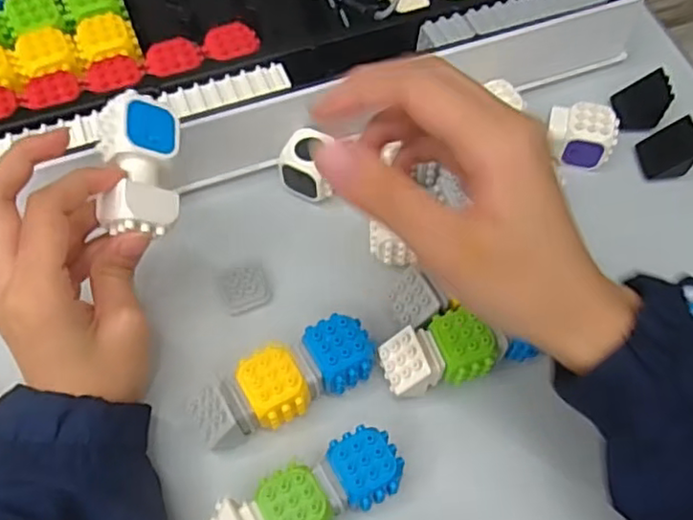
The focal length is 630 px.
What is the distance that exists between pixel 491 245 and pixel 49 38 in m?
0.340

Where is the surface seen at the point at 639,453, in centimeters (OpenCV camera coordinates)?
(12.3, 8.1, 24.7)

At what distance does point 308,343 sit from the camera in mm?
335

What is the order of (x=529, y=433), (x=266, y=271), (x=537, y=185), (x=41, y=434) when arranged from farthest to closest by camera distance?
(x=266, y=271), (x=529, y=433), (x=41, y=434), (x=537, y=185)

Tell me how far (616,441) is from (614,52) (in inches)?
12.62

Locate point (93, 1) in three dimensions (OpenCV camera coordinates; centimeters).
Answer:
(-16.5, -16.5, 45.7)

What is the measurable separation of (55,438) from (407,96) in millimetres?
217

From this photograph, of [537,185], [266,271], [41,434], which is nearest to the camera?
[537,185]

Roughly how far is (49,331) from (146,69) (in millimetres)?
204

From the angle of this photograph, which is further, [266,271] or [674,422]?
[266,271]

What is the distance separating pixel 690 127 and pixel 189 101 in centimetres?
31.8

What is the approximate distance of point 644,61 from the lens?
0.478 metres

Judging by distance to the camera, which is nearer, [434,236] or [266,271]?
[434,236]

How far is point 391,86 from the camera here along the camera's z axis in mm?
248

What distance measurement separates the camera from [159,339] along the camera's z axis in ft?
1.225

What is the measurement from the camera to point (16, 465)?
11.34 inches

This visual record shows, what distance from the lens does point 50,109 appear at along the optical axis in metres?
0.401

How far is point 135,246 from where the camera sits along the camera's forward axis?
0.327 m

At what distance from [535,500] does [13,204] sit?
291 mm

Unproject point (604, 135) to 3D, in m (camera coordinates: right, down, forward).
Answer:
(0.166, -0.077, 0.410)

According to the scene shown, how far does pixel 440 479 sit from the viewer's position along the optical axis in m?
0.323

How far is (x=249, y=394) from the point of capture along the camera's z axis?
0.319 m
